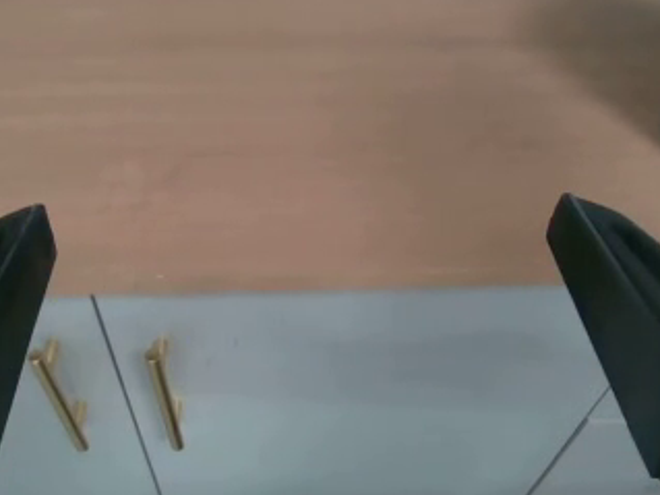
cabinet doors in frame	true
